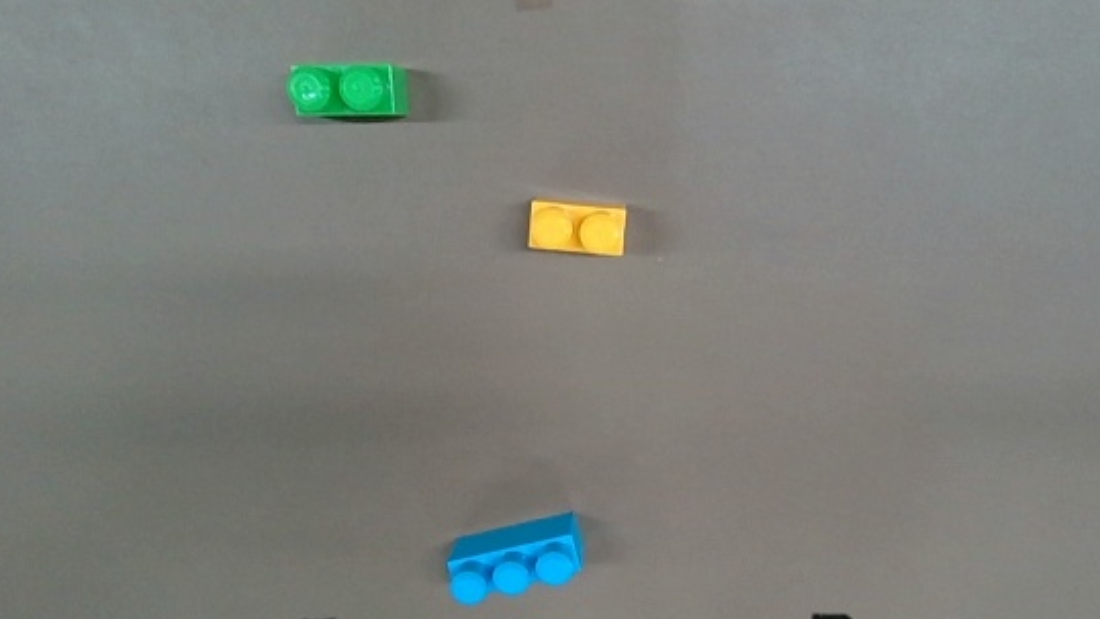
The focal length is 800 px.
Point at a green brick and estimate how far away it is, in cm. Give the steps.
Location: (322, 88)
Endpoints: (289, 90), (407, 90)
Size in the image = 407 - 289 = 118 px
Real size ≈ 7.1 cm
Depth = focal length · real size / size in the image = 800 · 7.1 / 118 = 48.1 cm
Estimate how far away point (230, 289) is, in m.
0.561
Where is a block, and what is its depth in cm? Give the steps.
Location: (503, 558)
Endpoints: (450, 575), (582, 544)
Size in the image = √((582 - 450)² + (575 - 544)²) = 136 px
Real size ≈ 9.8 cm
Depth = focal length · real size / size in the image = 800 · 9.8 / 136 = 57.6 cm
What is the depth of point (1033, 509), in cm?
62.1
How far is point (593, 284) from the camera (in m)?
0.569
